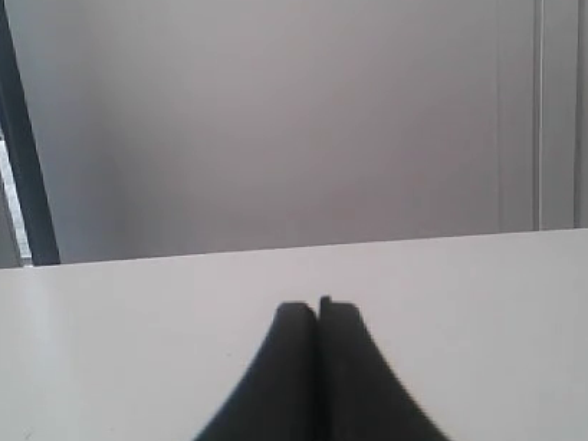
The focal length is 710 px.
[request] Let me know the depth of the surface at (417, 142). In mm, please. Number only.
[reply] 1005
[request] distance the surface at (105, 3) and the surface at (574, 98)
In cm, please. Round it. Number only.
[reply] 66
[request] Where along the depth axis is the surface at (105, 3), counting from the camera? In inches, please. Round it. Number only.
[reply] 38
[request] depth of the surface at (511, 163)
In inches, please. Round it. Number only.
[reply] 40
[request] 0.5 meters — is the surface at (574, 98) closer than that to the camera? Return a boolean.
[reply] False
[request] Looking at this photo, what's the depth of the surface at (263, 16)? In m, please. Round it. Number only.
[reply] 0.95
